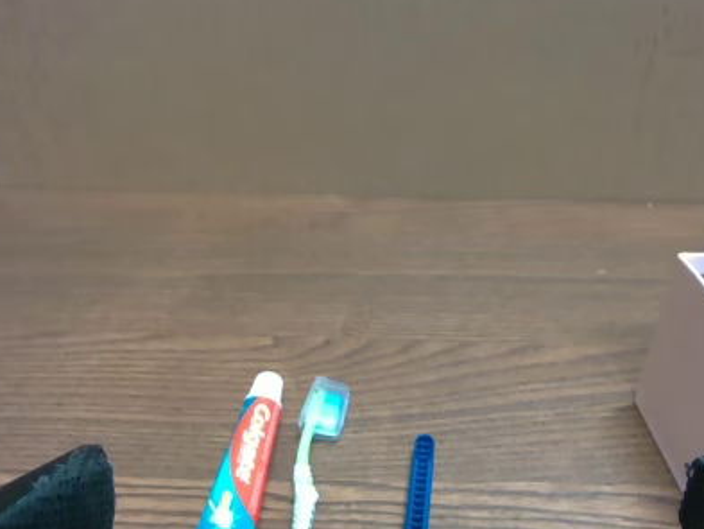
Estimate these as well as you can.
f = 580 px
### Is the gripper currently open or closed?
The gripper is open, with its two fingers set wide apart.

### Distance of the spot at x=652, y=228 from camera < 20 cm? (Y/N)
N.

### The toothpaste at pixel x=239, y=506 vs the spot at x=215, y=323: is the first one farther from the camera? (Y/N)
N.

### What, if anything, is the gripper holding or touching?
Nothing visible

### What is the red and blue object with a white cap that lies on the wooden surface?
It is a tube of Colgate toothpaste.

